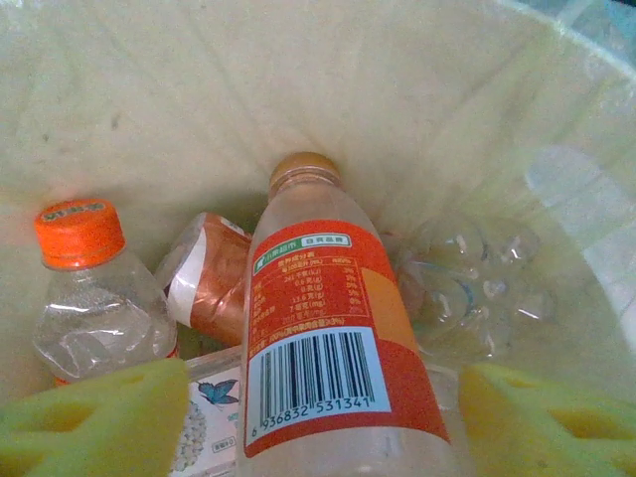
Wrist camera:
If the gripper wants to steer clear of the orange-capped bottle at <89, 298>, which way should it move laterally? right
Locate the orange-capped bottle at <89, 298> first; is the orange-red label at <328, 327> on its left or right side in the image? right
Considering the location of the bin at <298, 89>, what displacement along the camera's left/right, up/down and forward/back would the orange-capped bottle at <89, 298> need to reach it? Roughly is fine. 9 centimetres right, 9 centimetres up, 0 centimetres back
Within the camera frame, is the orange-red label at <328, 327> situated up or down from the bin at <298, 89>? down
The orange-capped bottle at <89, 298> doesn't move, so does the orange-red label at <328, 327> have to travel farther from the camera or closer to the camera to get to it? farther
